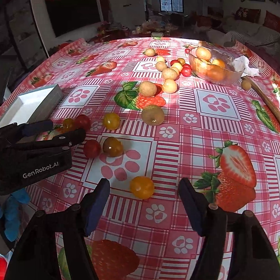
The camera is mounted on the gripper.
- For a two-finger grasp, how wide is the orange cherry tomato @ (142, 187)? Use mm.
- Probably around 22 mm.
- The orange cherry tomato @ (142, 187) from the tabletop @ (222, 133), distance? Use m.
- approx 0.124 m
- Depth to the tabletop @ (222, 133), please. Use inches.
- The tabletop @ (222, 133) sits about 5.9 in away.
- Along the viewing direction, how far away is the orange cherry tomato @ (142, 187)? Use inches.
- The camera is 4.3 in from the orange cherry tomato @ (142, 187).
